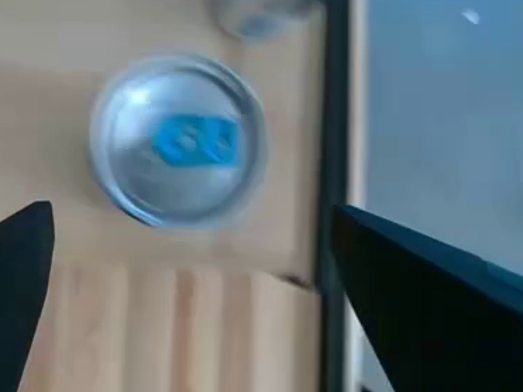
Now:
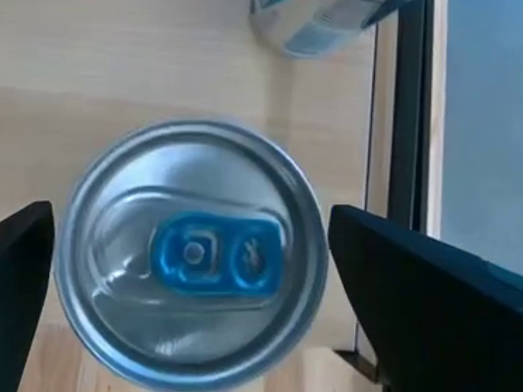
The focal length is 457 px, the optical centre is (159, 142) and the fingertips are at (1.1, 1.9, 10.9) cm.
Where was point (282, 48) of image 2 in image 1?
[234, 32]
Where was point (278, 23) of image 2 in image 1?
[230, 11]
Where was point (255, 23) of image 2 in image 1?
[213, 12]
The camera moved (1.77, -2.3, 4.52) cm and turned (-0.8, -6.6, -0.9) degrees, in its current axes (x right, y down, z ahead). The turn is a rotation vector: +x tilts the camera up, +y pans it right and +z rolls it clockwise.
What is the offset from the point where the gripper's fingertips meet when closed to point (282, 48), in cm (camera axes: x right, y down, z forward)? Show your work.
Same point in image 1: (234, 32)
Lens distortion: small
Corrected for the turn = (234, 32) rotated by (0.8, 6.6, 0.9) degrees = (292, 24)
Disparity in y = 24 − 48 = -24 px
Pixels from centre = 24 − 142 = -118 px
Depth = (focal length × move down − pixels from centre × move ahead) ÷ disparity = (457 × (-2.3) − (-118) × 4.52) ÷ (-24) = (-1051.1 − (-533.36)) ÷ (-24) = -517.74 ÷ (-24) = 21.6 cm
Right of the camera = (x − centre x) × depth ÷ focal length = (282 − 159) × 21.6 ÷ 457 = 5.8 cm
Down from the camera = (y − centre y) × depth ÷ focal length = (48 − 142) × 21.6 ÷ 457 = -4.4 cm
Offset = (right, down, depth) − fingertips = (5.8, -4.4, 21.6) − (1.1, 1.9, 10.9) = (4.7, -6.3, 10.7) cm
Between the fingers? no
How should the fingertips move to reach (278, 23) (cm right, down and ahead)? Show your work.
Same point in image 1: (230, 11)
Lens distortion: small
Corrected for the turn = (230, 11) rotated by (0.8, 6.6, 0.9) degrees = (288, 2)
Disparity in y = 2 − 23 = -21 px
Pixels from centre = 2 − 142 = -140 px
Depth = (focal length × move down − pixels from centre × move ahead) ÷ disparity = (457 × (-2.3) − (-140) × 4.52) ÷ (-21) = (-1051.1 − (-632.8)) ÷ (-21) = -418.3 ÷ (-21) = 19.9 cm
Right of the camera = (x − centre x) × depth ÷ focal length = (278 − 159) × 19.9 ÷ 457 = 5.2 cm
Down from the camera = (y − centre y) × depth ÷ focal length = (23 − 142) × 19.9 ÷ 457 = -5.2 cm
Offset = (right, down, depth) − fingertips = (5.2, -5.2, 19.9) − (1.1, 1.9, 10.9) = (4.1, -7.1, 9.0) cm
Between the fingers? no
